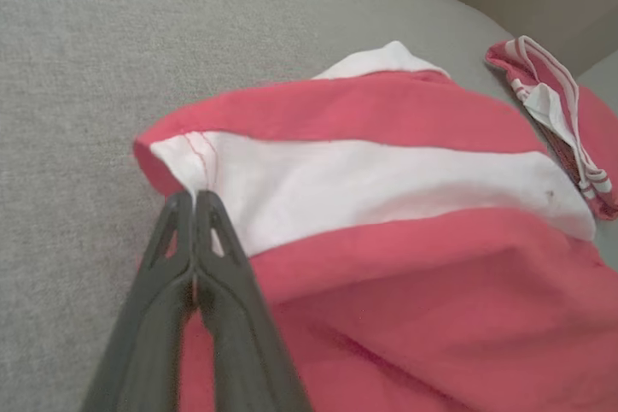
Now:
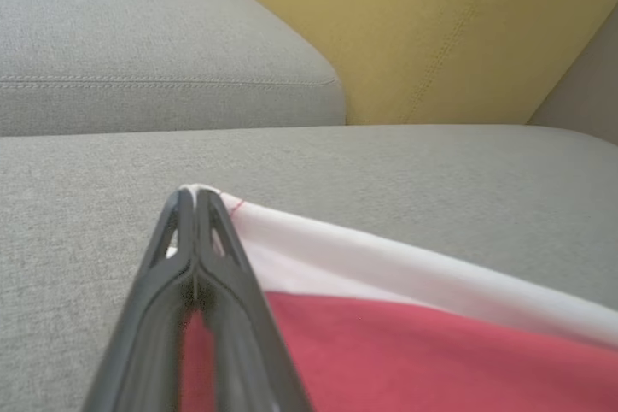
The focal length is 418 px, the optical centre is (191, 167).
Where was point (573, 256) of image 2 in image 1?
hidden
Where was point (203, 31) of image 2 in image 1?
out of view
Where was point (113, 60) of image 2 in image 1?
out of view
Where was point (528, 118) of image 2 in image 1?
out of view
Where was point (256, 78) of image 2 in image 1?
out of view
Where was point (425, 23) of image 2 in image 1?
out of view
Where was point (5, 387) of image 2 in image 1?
out of view
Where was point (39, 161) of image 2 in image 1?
out of view
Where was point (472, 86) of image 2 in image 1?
out of view
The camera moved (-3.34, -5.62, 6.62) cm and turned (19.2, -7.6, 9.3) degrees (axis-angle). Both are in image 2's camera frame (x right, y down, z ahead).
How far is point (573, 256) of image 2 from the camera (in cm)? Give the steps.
Same point in image 1: hidden, so can't triangulate
Estimated depth ≈ 23.5 cm
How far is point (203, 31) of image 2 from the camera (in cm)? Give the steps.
Same point in image 1: out of view, so can't triangulate
Estimated depth ≈ 48.6 cm
